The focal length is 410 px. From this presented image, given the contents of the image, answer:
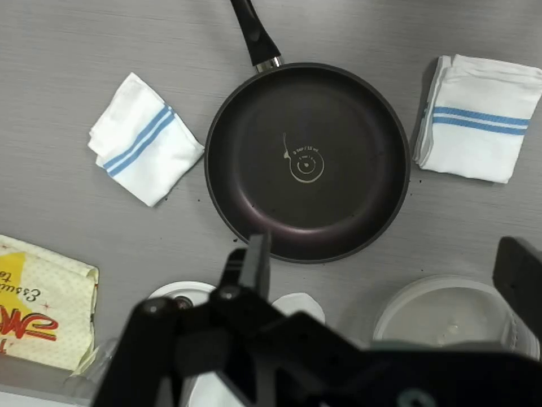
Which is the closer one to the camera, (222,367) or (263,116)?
(222,367)

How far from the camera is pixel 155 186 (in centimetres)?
70.1

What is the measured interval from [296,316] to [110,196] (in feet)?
2.38

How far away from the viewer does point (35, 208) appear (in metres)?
0.80

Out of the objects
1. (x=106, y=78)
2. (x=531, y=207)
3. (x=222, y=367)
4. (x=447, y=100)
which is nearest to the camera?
(x=222, y=367)

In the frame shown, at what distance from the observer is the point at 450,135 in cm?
59.5

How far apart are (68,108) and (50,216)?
209 mm

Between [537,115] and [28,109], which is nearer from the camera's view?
[537,115]

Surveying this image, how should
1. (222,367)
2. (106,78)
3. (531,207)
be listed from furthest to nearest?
(106,78) → (531,207) → (222,367)

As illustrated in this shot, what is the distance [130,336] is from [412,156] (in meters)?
0.61

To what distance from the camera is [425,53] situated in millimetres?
598

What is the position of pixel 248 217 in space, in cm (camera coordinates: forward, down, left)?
(69.0, 2.3, 3.6)

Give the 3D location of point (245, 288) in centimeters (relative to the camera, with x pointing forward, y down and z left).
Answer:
(11.8, 2.4, 0.7)

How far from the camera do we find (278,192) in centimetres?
68.8

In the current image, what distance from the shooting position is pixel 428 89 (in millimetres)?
611

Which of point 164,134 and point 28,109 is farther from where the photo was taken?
point 28,109

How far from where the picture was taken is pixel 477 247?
2.199 ft

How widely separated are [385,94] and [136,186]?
42.6 cm

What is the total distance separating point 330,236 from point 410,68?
0.29 meters

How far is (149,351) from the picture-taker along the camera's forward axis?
0.303ft

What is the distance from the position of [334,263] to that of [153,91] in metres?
0.42

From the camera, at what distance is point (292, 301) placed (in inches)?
29.40

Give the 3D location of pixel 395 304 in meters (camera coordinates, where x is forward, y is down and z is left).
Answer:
(0.685, 0.171, -0.210)
